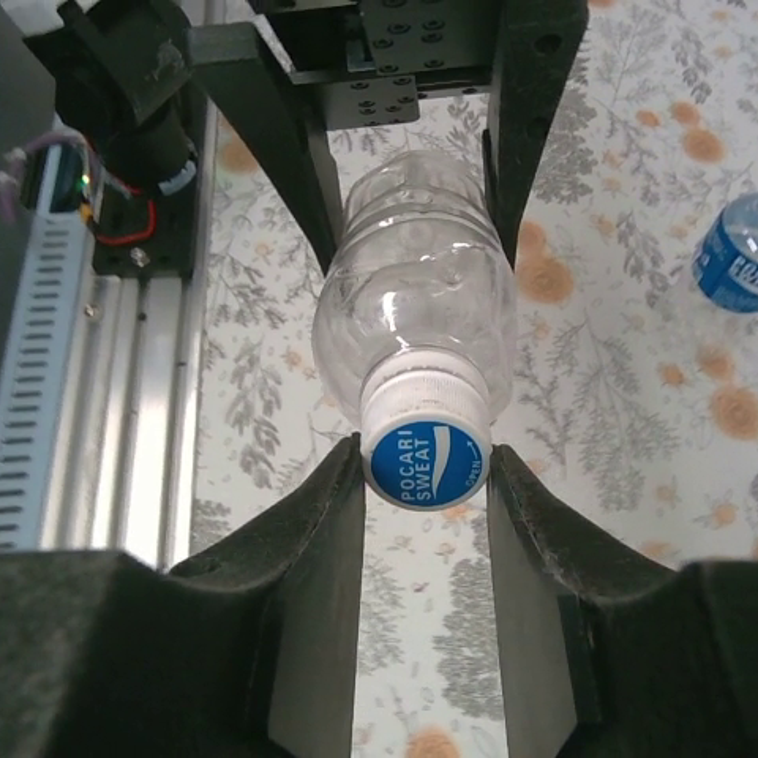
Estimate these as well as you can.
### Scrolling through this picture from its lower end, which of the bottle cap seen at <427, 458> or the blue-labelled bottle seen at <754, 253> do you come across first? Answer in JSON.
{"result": "the bottle cap"}

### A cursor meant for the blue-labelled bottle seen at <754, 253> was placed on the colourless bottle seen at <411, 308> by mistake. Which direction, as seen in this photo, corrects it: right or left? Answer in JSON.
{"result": "right"}

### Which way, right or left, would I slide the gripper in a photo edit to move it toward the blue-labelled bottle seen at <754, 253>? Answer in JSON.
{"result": "right"}

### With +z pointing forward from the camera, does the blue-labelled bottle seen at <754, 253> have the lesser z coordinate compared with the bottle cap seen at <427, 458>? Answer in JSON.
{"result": "no"}

